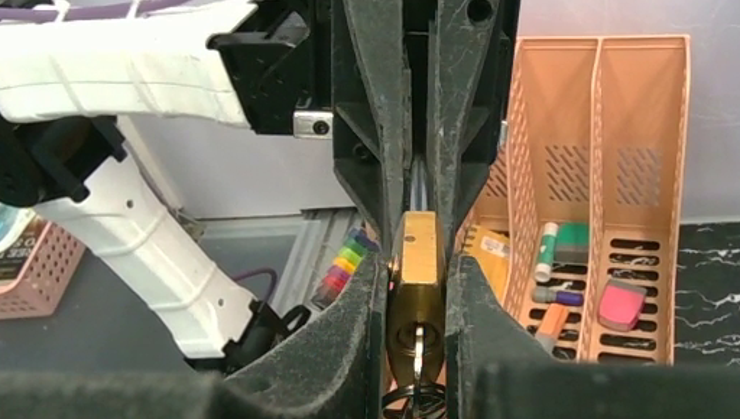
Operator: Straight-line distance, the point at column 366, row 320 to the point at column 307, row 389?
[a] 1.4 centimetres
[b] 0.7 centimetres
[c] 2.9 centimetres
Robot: [c]
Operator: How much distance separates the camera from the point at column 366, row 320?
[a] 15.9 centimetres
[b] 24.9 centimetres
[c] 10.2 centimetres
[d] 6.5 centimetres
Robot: [c]
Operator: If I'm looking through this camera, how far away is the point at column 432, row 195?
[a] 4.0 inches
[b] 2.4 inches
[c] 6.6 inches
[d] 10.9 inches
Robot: [c]
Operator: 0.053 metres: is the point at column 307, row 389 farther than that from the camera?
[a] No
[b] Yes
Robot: [b]
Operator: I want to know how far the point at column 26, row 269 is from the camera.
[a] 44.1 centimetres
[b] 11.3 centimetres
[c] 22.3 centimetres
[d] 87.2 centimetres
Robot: [d]
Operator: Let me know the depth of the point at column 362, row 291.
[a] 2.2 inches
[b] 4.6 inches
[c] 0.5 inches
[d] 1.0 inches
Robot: [b]
